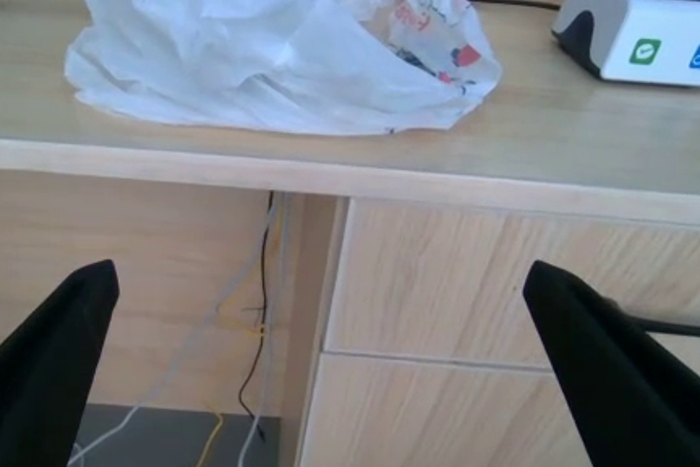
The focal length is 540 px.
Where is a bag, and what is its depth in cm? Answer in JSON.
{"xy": [253, 70], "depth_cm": 25.4}
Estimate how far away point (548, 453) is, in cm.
47.2
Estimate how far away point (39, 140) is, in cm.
30.0
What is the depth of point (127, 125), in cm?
31.6
